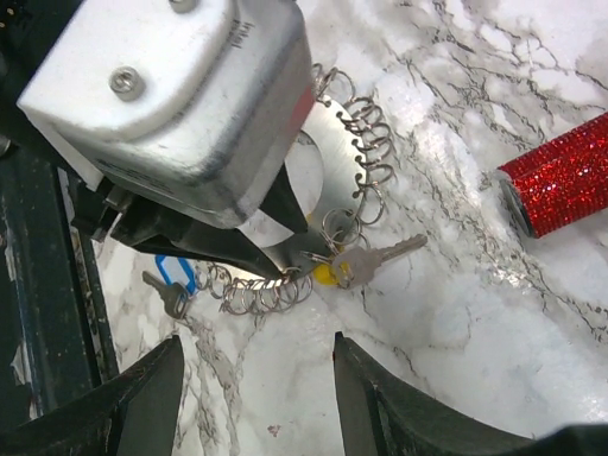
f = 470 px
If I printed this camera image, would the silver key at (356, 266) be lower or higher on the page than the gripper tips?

higher

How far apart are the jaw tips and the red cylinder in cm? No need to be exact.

17 cm

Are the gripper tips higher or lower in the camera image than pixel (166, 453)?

higher

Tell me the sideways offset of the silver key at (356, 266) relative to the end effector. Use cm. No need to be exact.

right: 5 cm

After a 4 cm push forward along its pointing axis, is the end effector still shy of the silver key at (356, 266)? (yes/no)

yes

